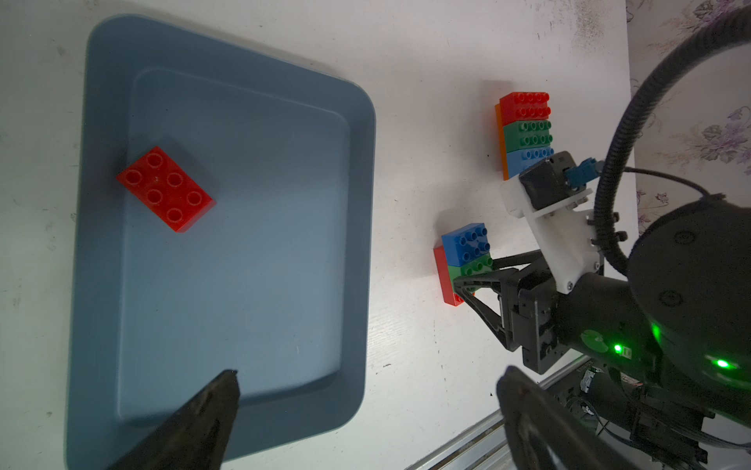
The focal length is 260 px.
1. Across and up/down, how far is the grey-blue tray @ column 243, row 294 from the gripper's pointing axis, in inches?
Left by 4.2 in; down by 2.2 in.
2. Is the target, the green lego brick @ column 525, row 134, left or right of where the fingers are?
Right.
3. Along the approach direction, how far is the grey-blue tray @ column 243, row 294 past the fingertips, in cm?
11.3 cm.
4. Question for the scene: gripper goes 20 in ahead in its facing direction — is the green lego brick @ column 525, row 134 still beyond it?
No.
